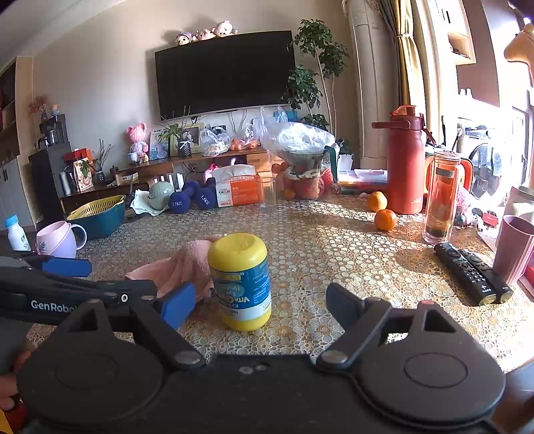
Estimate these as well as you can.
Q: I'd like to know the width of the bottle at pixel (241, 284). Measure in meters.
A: 0.059 m
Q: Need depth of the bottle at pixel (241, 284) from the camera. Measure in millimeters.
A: 240 mm
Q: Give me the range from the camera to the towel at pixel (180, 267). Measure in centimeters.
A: 32.3 cm
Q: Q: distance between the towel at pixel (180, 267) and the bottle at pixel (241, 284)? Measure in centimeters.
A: 12.3 cm
